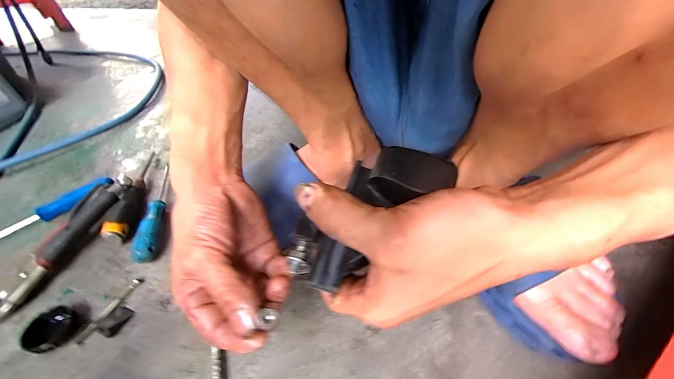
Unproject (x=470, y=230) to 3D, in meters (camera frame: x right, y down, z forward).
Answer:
(0.059, 0.018, 0.129)

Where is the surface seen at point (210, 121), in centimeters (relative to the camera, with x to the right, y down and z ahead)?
(-11.8, -6.3, 27.5)

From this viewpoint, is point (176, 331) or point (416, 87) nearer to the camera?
point (416, 87)

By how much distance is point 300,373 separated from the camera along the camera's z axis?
267 mm

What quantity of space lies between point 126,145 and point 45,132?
0.785 feet

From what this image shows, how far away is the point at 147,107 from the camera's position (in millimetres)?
677

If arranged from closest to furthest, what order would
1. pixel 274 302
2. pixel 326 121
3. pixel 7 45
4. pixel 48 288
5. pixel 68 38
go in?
pixel 274 302
pixel 326 121
pixel 48 288
pixel 7 45
pixel 68 38

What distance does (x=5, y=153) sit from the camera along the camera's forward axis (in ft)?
1.893

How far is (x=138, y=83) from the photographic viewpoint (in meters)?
0.788

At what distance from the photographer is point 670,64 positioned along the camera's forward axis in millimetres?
112

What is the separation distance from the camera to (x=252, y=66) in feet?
0.748

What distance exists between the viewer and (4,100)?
0.654m

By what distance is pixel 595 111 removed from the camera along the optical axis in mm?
149

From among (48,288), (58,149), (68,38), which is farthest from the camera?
(68,38)

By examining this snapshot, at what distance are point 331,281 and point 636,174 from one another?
15.6 cm

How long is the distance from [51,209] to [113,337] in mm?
255

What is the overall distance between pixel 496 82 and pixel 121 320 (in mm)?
401

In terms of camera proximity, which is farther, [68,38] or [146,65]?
[68,38]

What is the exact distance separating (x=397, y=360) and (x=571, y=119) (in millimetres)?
233

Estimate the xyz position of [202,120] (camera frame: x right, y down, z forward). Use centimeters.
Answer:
(-12.5, -6.4, 27.4)

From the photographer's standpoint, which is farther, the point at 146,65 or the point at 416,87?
the point at 146,65

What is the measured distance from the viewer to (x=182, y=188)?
0.784 feet

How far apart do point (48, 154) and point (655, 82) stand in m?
0.802
